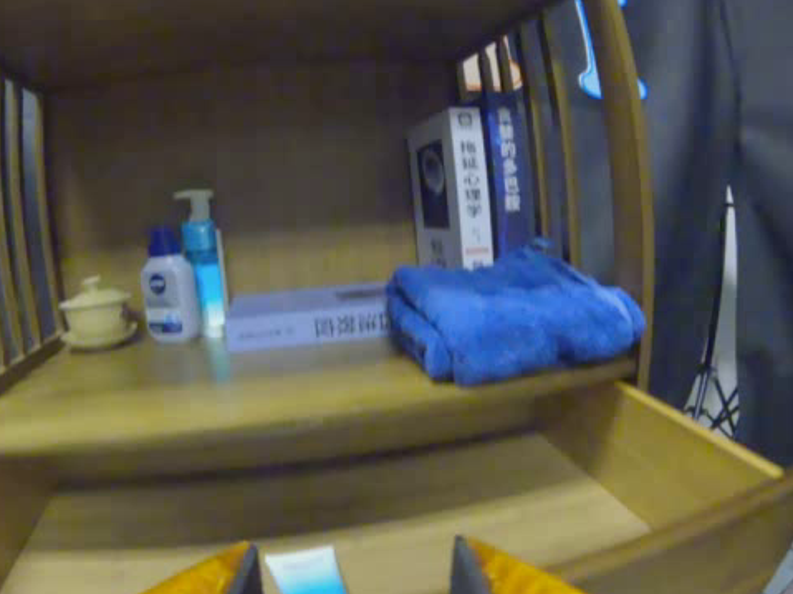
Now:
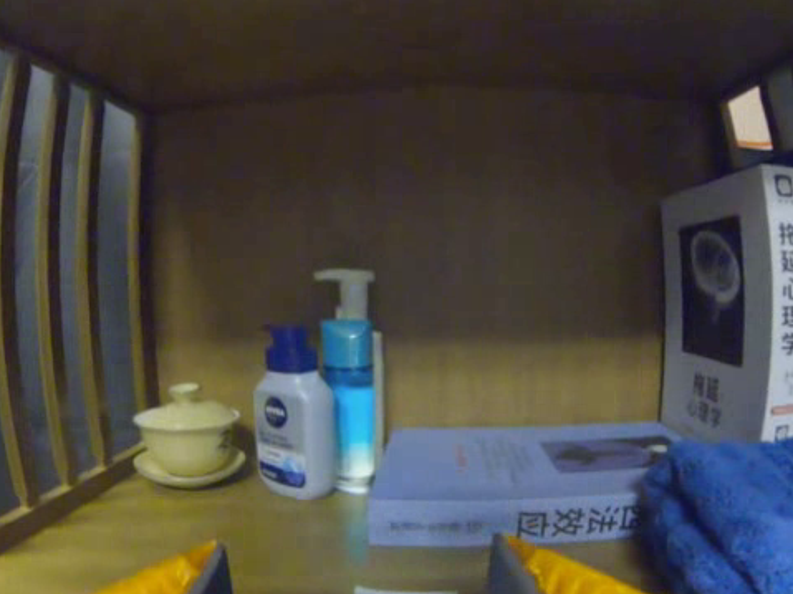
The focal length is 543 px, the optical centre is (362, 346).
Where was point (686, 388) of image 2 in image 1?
[428, 249]
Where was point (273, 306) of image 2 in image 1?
[144, 220]
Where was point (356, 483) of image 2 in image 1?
[214, 330]
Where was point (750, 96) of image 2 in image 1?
[473, 58]
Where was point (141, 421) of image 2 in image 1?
[64, 306]
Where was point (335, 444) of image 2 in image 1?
[198, 303]
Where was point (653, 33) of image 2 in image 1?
[397, 26]
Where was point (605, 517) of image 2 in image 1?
[368, 320]
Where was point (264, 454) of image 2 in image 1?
[151, 316]
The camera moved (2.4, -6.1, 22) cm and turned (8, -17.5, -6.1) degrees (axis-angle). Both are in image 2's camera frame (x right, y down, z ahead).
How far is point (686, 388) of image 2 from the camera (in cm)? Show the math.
Match in image 1: (428, 249)
Lens distortion: too large to triangulate
Depth by eye ~ 36.9 cm
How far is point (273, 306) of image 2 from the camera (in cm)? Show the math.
Match in image 1: (144, 220)
Lens distortion: too large to triangulate
Depth by eye ~ 45.3 cm
